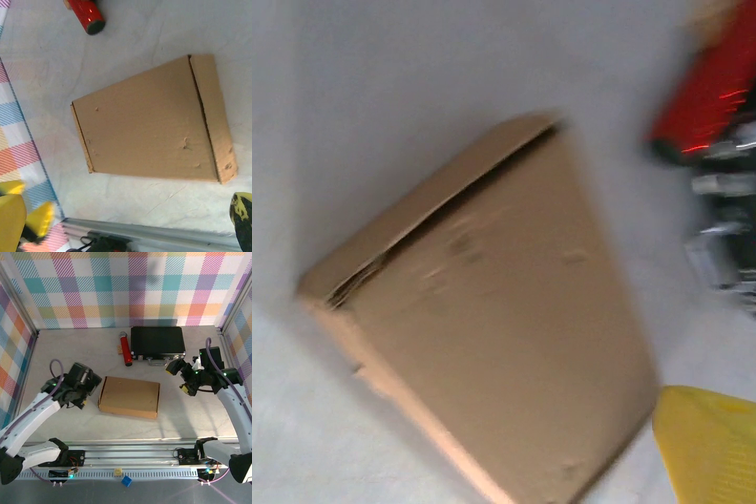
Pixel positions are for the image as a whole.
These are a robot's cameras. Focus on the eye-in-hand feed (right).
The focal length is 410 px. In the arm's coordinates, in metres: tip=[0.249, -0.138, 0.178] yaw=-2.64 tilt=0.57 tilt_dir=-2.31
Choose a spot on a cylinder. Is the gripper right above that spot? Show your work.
Cylinder: pixel (718, 90)
Spot straight below the gripper: (293, 249)
Offset right in the image ≈ 0.317 m
Offset up in the image ≈ 0.091 m
Image right, in the arm's axes = (cos(yaw), sin(yaw)) = (cos(-2.64), sin(-2.64)) = (-0.877, -0.481)
Image up, in the arm's axes = (-sin(yaw), cos(yaw)) = (0.481, -0.877)
Move = offset right × image right + offset up × image up = 0.317 × (-0.877, -0.481) + 0.091 × (0.481, -0.877) = (-0.234, -0.232) m
Goal = tip + move = (0.249, -0.138) + (-0.234, -0.232) = (0.015, -0.370) m
Distance to move = √((-0.234)² + (-0.232)²) = 0.330 m
Lined up (within 0.02 m)? 0.330 ≥ 0.02, so no
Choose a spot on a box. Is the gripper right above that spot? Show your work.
Box: pixel (503, 336)
Spot straight below the gripper: (293, 249)
Offset right in the image ≈ 0.104 m
Offset up in the image ≈ -0.057 m
Image right, in the arm's axes = (cos(yaw), sin(yaw)) = (cos(-2.64), sin(-2.64)) = (-0.877, -0.481)
Image up, in the arm's axes = (-sin(yaw), cos(yaw)) = (0.481, -0.877)
Move = offset right × image right + offset up × image up = 0.104 × (-0.877, -0.481) + (-0.057) × (0.481, -0.877) = (-0.119, 0.000) m
Goal = tip + move = (0.249, -0.138) + (-0.119, 0.000) = (0.130, -0.138) m
Distance to move = √((-0.119)² + 0.000²) = 0.119 m
Lined up (within 0.02 m)? 0.119 ≥ 0.02, so no
